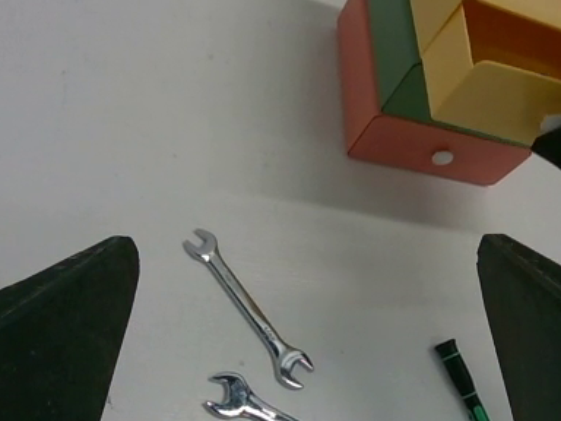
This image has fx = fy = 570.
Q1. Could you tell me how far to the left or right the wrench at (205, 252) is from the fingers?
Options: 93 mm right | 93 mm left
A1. 93 mm left

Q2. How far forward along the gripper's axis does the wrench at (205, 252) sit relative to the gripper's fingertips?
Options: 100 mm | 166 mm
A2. 166 mm

